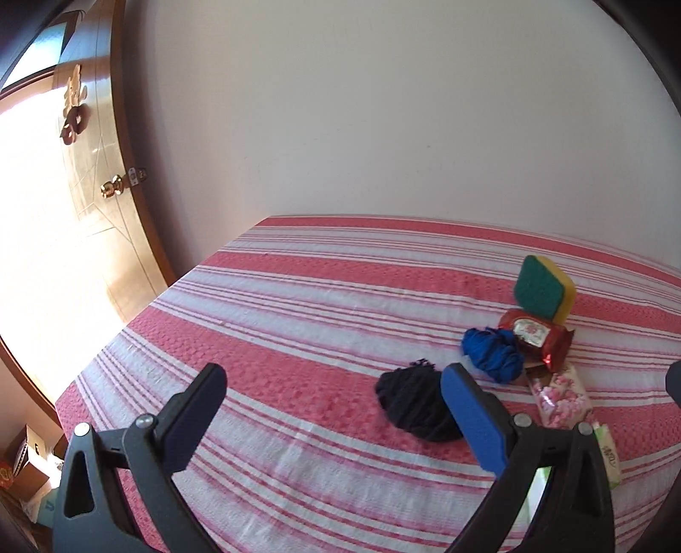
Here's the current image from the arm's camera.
the surface at (217, 214) range from camera:
68.3 cm.
camera range to the surface at (479, 143):
35.1 cm.
distant one of the surface at (147, 331), the surface at (243, 382):
The surface at (147, 331).
closest between the surface at (261, 229) and the surface at (215, 237):
The surface at (261, 229).
distance camera to the surface at (115, 380):
20.9 cm.
